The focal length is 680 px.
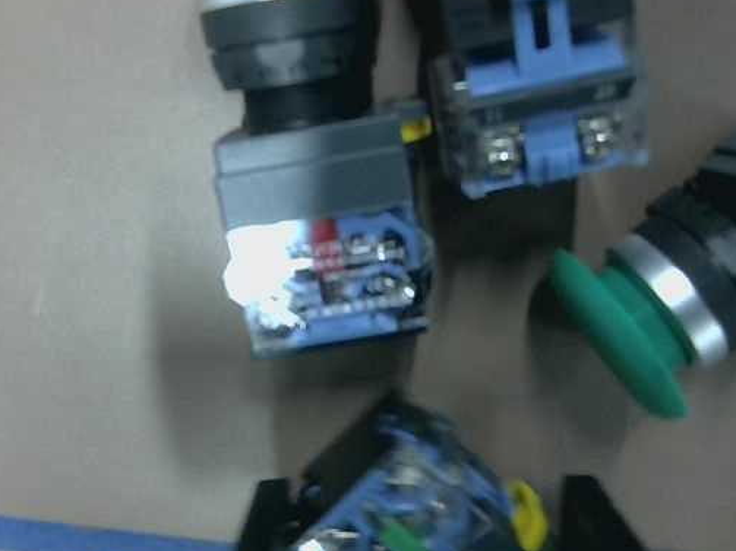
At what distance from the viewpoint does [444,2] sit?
0.375ft

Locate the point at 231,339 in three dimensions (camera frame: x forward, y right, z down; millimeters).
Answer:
(165, -33, 16)

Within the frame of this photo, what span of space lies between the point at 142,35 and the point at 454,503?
0.12 metres

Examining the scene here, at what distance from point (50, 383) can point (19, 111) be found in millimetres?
66

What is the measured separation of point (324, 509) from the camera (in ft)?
0.45

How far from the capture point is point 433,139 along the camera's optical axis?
152 mm

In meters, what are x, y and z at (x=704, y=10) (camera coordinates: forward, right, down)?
(0.145, 0.073, -0.057)

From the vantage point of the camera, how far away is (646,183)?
15.4cm

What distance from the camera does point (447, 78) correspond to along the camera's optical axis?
0.12 m

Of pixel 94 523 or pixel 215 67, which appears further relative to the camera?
pixel 94 523

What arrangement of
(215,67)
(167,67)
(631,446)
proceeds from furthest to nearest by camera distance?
(631,446)
(167,67)
(215,67)

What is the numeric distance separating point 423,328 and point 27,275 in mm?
96

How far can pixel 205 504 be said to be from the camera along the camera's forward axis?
177 mm

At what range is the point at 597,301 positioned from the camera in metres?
0.14

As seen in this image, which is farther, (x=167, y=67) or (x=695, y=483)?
(x=695, y=483)

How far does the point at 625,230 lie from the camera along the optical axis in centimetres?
15.7

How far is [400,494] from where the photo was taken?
0.13 meters

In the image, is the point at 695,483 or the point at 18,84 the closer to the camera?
the point at 18,84

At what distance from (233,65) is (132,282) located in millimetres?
64

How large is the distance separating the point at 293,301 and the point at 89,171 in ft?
0.20

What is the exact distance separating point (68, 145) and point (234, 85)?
0.05 metres

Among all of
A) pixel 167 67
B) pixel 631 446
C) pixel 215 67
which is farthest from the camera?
pixel 631 446

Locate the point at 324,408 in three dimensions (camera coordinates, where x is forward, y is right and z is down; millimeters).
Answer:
(169, -11, 33)
